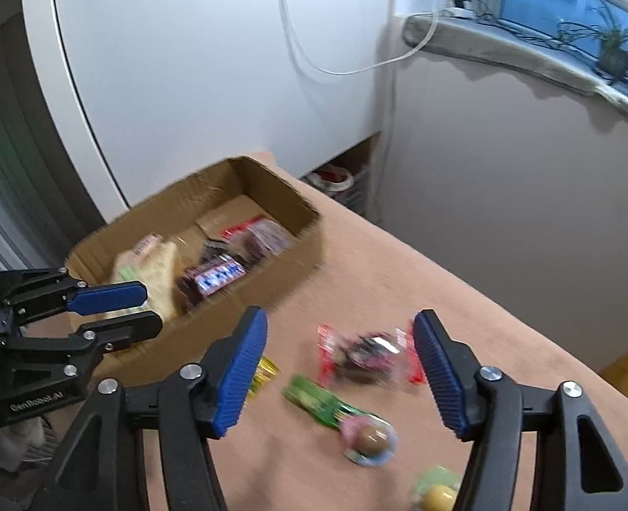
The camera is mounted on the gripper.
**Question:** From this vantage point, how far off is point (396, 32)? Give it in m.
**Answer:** It's 0.507 m away.

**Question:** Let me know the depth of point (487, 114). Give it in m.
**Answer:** Close to 0.495 m.

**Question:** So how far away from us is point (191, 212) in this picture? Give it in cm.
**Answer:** 35.1 cm from the camera.

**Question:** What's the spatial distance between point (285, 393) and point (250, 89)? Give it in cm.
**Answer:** Estimated: 42.4 cm.

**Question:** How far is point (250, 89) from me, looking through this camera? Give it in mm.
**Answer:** Maybe 413 mm.

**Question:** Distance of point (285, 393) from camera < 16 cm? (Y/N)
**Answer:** N.

